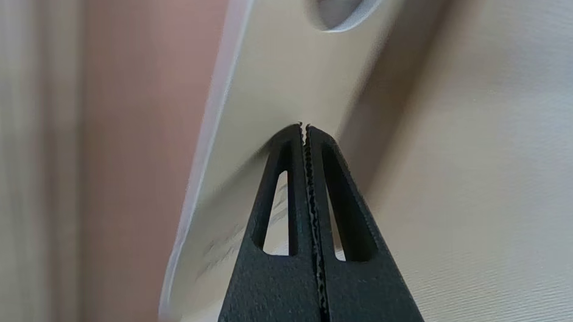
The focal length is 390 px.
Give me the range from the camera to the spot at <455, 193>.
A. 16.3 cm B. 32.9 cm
A. 16.3 cm
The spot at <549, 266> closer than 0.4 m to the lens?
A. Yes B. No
A. Yes
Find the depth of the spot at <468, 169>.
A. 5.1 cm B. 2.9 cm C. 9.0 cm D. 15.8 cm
D. 15.8 cm
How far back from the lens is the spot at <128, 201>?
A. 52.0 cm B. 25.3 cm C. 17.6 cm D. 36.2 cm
A. 52.0 cm
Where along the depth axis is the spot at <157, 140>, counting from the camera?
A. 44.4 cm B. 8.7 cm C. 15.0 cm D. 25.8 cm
A. 44.4 cm
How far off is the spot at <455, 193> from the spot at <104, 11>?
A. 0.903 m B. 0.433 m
B. 0.433 m
